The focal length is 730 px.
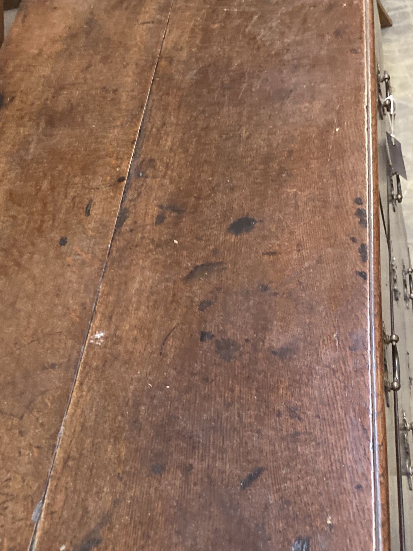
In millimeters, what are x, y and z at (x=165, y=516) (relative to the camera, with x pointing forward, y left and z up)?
(719, 41, -245)

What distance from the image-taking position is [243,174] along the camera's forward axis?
41.6 inches

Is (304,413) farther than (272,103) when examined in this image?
No

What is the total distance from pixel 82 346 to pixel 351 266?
349 mm

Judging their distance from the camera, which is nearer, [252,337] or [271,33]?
[252,337]

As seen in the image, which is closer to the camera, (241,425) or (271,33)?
(241,425)

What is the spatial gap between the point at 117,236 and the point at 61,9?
0.72 metres

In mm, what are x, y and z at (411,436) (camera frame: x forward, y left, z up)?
(1174, -330, -261)

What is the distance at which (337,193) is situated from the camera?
977 mm

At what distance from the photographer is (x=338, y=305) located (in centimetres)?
85

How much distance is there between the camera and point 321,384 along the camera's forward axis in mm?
784

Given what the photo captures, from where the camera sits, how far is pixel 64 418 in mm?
845

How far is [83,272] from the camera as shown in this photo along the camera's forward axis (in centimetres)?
102

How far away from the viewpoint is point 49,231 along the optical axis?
1099 millimetres

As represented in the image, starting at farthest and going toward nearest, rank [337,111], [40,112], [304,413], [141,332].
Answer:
[40,112], [337,111], [141,332], [304,413]

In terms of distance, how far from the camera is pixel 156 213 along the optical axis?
3.47 feet

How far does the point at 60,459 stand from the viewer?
805 millimetres

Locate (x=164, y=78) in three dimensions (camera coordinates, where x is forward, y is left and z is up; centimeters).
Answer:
(128, 7, 33)

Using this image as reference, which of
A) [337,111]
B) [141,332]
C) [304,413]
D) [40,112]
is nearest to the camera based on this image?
[304,413]

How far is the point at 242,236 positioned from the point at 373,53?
0.43 metres

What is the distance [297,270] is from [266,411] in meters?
0.20

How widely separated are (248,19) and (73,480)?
35.1 inches

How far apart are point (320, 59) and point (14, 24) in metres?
0.72
